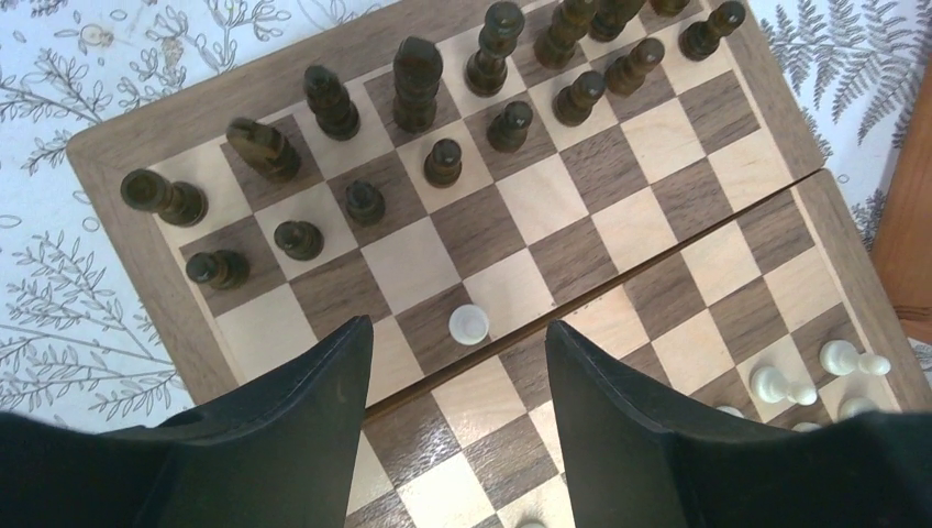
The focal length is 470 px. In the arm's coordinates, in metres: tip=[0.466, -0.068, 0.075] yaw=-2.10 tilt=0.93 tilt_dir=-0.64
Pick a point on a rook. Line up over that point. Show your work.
Rook: pixel (153, 195)
Going straight down, the gripper lands at: (448, 320)
Offset right in the picture ≈ -0.099 m
Offset up in the picture ≈ 0.043 m
Picture right, in the arm's axes = (cos(yaw), sin(yaw)) = (cos(-2.10), sin(-2.10)) = (-0.505, -0.863)
Picture up, in the arm's axes = (-sin(yaw), cos(yaw)) = (0.863, -0.505)
Move = offset right × picture right + offset up × picture up = -0.099 × (-0.505, -0.863) + 0.043 × (0.863, -0.505) = (0.087, 0.064) m
Target = tip + move = (0.466, -0.068) + (0.087, 0.064) = (0.553, -0.004) m
Distance to move = √(0.087² + 0.064²) = 0.108 m
Already lined up (within 0.02 m)? 0.108 ≥ 0.02, so no
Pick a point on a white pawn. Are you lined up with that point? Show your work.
White pawn: pixel (840, 358)
Going straight down, the gripper lands at: (448, 320)
Offset right in the picture ≈ 0.174 m
Offset up in the picture ≈ -0.016 m
Picture right, in the arm's axes = (cos(yaw), sin(yaw)) = (cos(-2.10), sin(-2.10)) = (-0.505, -0.863)
Picture up, in the arm's axes = (-sin(yaw), cos(yaw)) = (0.863, -0.505)
Move = offset right × picture right + offset up × picture up = 0.174 × (-0.505, -0.863) + (-0.016) × (0.863, -0.505) = (-0.102, -0.142) m
Target = tip + move = (0.466, -0.068) + (-0.102, -0.142) = (0.364, -0.210) m
Distance to move = √((-0.102)² + (-0.142)²) = 0.175 m
Lined up (within 0.02 m)? 0.175 ≥ 0.02, so no
